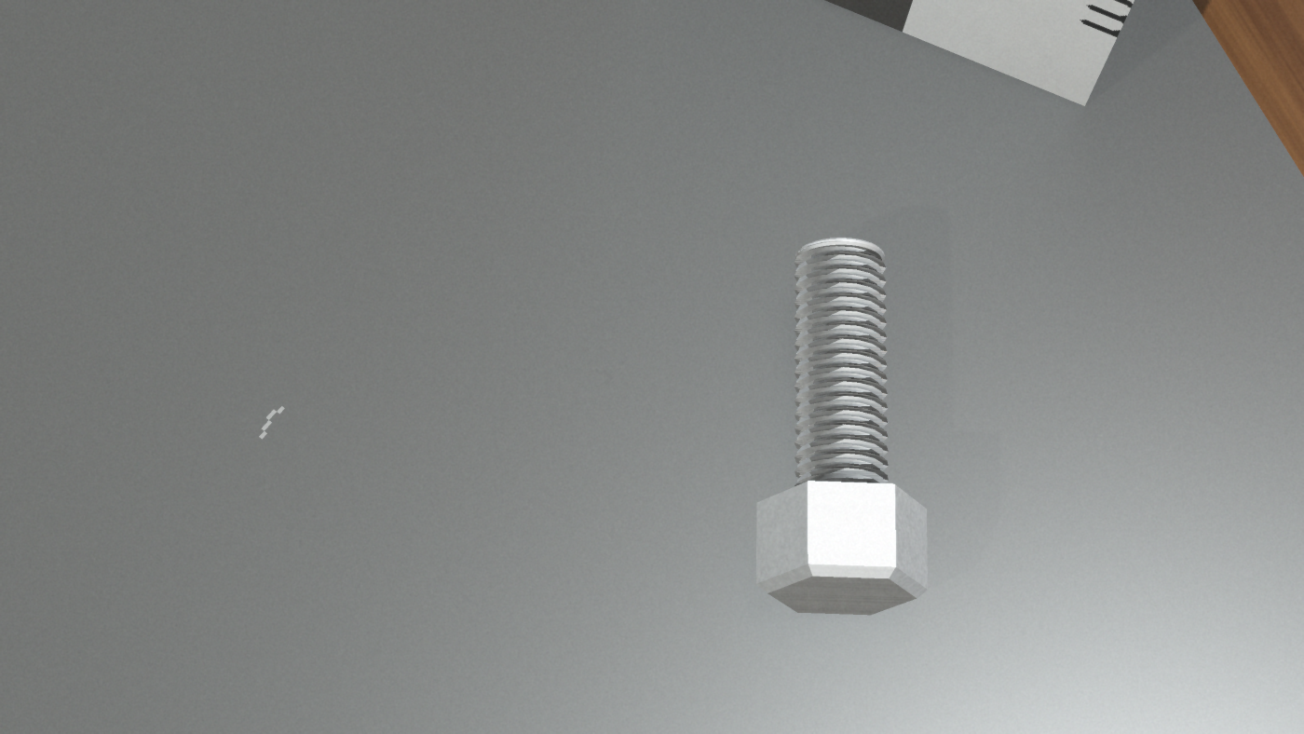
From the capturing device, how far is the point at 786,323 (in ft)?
1.921

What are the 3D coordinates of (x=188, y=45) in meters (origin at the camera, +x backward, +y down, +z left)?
(-0.595, -0.057, 0.083)

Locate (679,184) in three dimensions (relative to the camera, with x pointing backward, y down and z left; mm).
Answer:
(-593, -32, -5)

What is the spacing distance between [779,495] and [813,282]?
0.039 m

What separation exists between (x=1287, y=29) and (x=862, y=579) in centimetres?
12.7

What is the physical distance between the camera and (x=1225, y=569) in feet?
1.890

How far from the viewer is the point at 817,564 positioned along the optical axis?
545mm

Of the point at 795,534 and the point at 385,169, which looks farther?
the point at 385,169

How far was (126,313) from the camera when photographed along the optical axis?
57.7cm

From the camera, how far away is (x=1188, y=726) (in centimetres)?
56.6

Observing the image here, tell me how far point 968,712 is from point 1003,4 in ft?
0.405

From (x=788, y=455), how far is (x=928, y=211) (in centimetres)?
5.3

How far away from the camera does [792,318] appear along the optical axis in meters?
0.586

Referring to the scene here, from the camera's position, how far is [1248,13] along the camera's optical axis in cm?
59.5

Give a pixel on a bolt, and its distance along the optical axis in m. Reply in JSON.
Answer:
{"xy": [841, 482], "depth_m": 0.550}

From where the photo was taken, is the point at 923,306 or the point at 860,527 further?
the point at 923,306

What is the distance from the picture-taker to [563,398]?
0.578m
